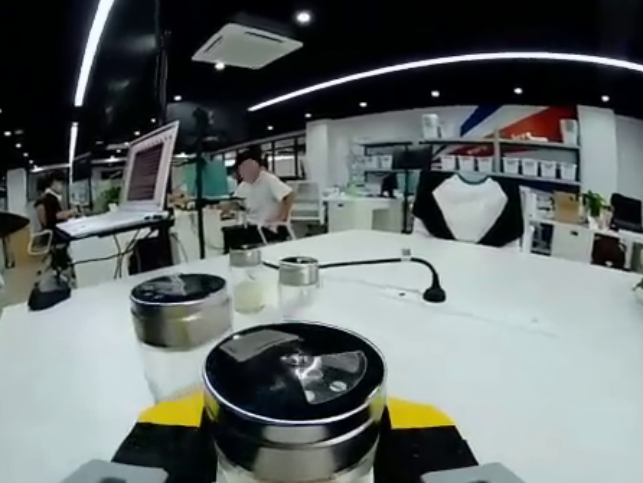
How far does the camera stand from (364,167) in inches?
226.33

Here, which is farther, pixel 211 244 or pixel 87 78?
pixel 87 78

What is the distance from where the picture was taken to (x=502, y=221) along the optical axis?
40.64 inches

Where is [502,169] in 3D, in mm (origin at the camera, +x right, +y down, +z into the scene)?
(2783, -1139, 3986)

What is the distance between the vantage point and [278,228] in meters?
2.55

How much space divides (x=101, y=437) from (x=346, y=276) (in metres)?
0.48

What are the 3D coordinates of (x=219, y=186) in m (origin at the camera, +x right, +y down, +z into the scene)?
(-0.661, -0.368, 1.900)

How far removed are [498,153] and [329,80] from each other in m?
2.75

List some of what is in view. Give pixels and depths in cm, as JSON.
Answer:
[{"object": "white table", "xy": [529, 365], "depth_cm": 24.6}, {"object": "seasoning bottle", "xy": [291, 454], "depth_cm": 6.0}]

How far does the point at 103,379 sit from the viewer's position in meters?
0.22

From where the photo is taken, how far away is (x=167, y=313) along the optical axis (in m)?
0.12

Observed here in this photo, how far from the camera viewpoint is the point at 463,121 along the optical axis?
182.48 inches

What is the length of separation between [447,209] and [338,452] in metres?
1.21

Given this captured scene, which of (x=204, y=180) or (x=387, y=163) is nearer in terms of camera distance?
(x=204, y=180)

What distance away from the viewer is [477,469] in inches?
1.92

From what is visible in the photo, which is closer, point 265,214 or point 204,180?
point 204,180

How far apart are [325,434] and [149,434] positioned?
1.97 inches

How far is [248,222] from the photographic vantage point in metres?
2.45
